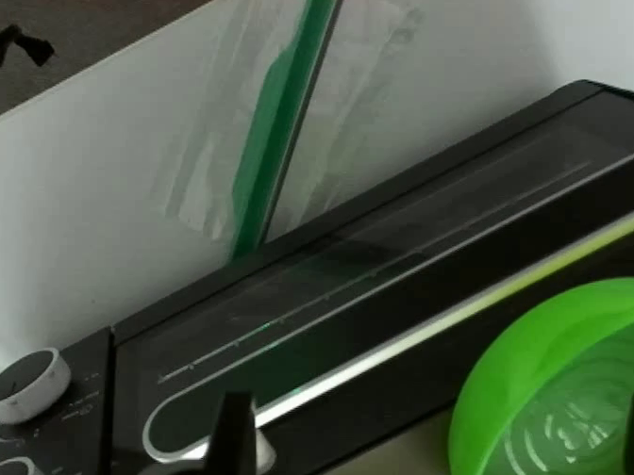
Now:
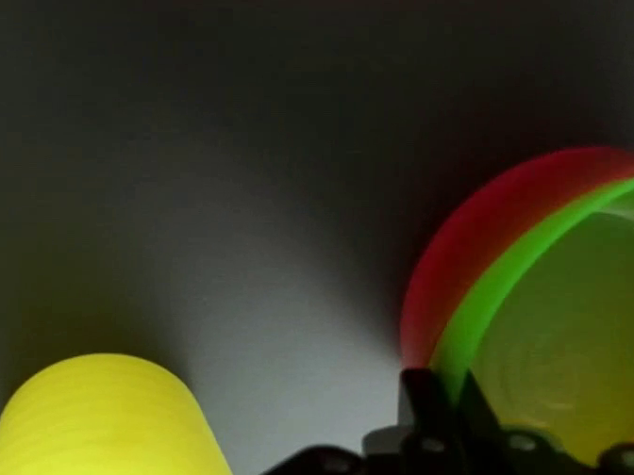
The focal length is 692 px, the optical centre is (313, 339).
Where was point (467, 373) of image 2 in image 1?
on the gripper
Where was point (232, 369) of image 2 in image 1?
out of view
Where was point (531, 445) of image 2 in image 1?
on the gripper
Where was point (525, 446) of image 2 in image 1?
on the gripper
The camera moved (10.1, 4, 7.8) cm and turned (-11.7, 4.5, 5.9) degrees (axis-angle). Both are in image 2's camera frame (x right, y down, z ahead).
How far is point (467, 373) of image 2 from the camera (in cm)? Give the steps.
Same point in image 1: it moves with the camera, so can't triangulate
Estimated depth ≈ 15.8 cm
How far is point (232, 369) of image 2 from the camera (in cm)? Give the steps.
Same point in image 1: out of view, so can't triangulate
Estimated depth ≈ 21.3 cm
